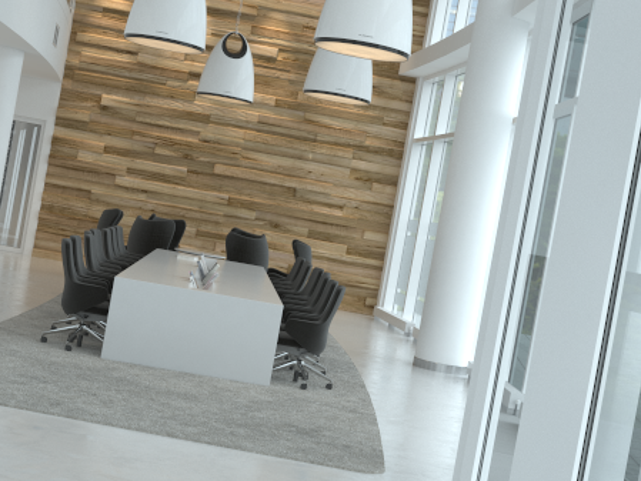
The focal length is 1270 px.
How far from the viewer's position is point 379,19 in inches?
430

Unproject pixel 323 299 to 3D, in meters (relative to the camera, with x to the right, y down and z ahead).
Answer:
(0.03, 0.58, 12.60)

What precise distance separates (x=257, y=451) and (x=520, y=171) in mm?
3132

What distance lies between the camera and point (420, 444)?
31.5 feet

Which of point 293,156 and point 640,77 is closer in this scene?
point 640,77

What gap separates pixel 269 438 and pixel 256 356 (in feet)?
8.37

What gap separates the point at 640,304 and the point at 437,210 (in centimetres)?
1752

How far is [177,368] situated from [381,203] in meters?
11.7

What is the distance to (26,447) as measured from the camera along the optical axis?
7119mm

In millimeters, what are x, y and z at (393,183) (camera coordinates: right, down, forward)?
(1289, -1013, 22456)

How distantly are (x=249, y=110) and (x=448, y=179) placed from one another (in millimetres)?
7797

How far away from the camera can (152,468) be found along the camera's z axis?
23.4 feet

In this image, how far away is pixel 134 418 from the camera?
8.50m

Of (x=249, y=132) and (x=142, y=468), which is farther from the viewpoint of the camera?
(x=249, y=132)

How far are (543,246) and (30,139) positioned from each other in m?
17.8

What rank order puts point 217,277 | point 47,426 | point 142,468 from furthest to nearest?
point 217,277 → point 47,426 → point 142,468

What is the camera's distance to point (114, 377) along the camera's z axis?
10121 millimetres

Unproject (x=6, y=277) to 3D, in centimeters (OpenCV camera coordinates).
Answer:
(-430, 51, 1728)

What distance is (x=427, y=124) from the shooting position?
2200 cm

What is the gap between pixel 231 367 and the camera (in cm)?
1116

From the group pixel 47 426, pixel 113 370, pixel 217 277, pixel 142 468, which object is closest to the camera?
pixel 142 468

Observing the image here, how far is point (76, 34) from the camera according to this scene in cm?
2216

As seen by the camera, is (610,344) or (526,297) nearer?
(610,344)
